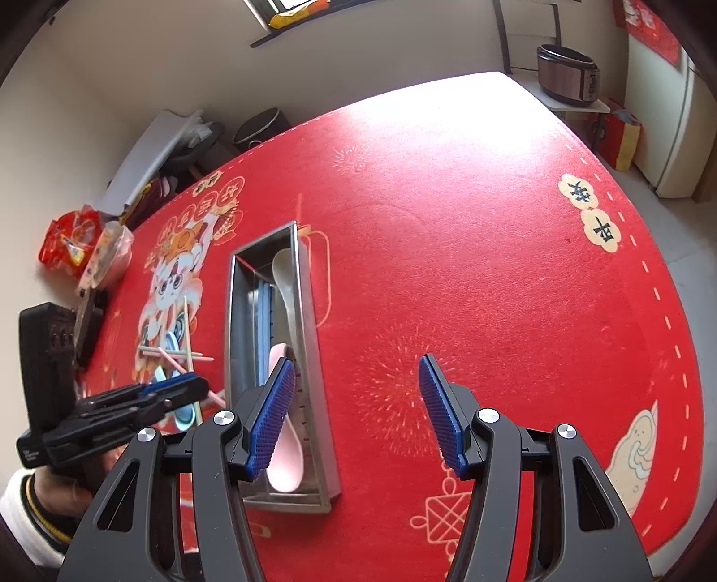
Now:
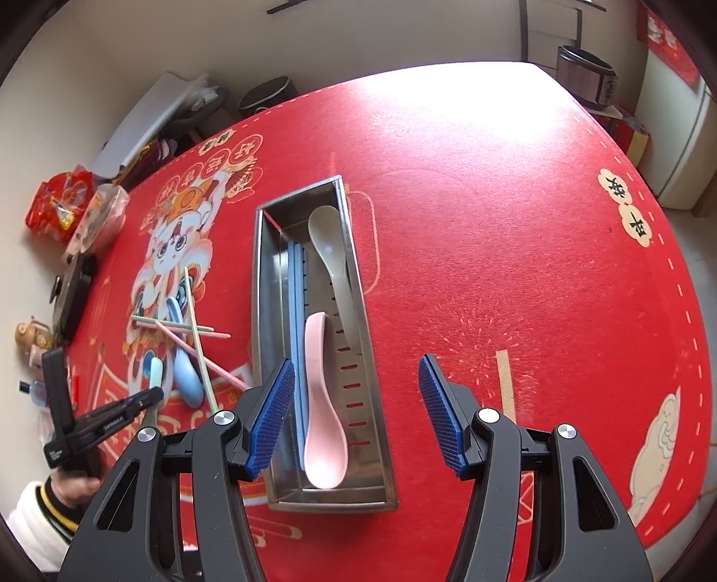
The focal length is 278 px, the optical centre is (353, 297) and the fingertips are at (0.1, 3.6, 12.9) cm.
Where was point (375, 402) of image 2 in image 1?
[320, 421]
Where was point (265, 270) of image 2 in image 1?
[240, 307]
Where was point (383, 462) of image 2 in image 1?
[328, 473]
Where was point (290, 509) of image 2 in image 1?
[261, 508]
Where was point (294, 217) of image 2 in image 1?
[263, 259]
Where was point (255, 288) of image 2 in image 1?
[227, 324]
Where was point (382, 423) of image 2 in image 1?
[329, 439]
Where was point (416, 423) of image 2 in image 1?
[359, 440]
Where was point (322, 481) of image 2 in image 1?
[283, 486]
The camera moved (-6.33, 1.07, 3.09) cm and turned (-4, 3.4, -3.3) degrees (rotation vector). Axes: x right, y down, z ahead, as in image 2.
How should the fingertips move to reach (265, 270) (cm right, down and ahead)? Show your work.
In image 1: (240, 307)
Lens distortion: too large to triangulate
Depth by eye ≈ 25.3 cm
Right of the camera ≈ -8.3 cm
Down from the camera ≈ -2.6 cm
Offset = (right, down, depth) − fingertips = (-8.3, -2.6, 25.3) − (0.1, 3.6, 12.9) = (-8.4, -6.2, 12.4) cm
Between the fingers? no
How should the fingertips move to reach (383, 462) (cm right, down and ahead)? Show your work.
In image 1: (328, 473)
Lens distortion: too large to triangulate
Depth by eye ≈ 15.2 cm
Right of the camera ≈ 1.9 cm
Down from the camera ≈ 10.4 cm
Offset = (right, down, depth) − fingertips = (1.9, 10.4, 15.2) − (0.1, 3.6, 12.9) = (1.8, 6.8, 2.3) cm
Between the fingers? no
